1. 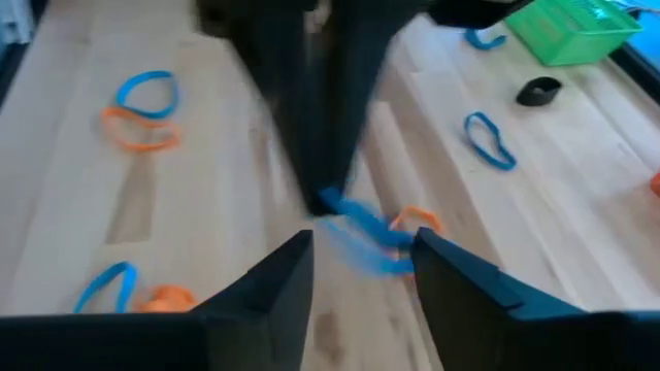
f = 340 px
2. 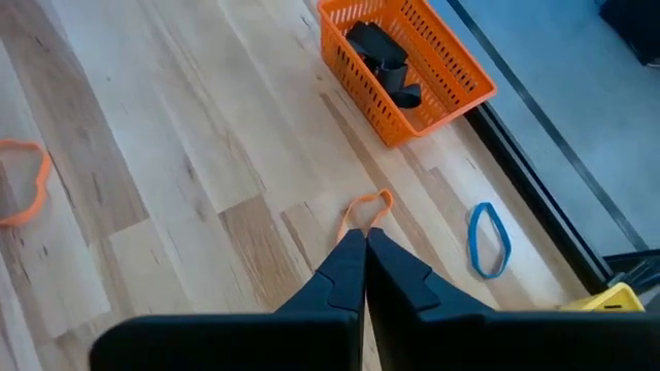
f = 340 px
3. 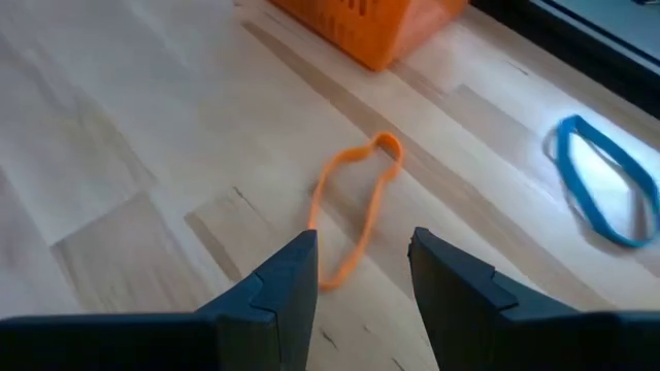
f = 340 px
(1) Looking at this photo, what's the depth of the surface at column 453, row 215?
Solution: 149 millimetres
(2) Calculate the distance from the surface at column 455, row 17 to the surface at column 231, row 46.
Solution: 147 millimetres
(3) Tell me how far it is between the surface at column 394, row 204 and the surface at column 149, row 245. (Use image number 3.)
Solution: 102 millimetres
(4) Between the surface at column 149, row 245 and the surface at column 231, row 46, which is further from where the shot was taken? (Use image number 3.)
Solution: The surface at column 231, row 46
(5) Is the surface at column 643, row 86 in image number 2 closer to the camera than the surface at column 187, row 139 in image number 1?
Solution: No
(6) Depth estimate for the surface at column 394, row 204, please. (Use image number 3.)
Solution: 149 millimetres
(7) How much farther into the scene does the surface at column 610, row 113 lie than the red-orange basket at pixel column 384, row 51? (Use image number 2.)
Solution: 1522 millimetres
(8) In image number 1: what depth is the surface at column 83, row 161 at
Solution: 276 millimetres
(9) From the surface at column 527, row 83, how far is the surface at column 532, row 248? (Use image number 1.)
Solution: 204 millimetres
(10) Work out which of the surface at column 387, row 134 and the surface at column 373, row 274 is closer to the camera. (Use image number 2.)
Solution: The surface at column 373, row 274
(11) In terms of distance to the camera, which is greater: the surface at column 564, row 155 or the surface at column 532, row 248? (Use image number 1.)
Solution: The surface at column 564, row 155
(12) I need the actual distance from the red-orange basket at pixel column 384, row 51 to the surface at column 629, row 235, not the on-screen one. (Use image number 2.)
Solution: 1862 millimetres
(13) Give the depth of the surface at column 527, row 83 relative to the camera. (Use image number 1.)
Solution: 384 millimetres
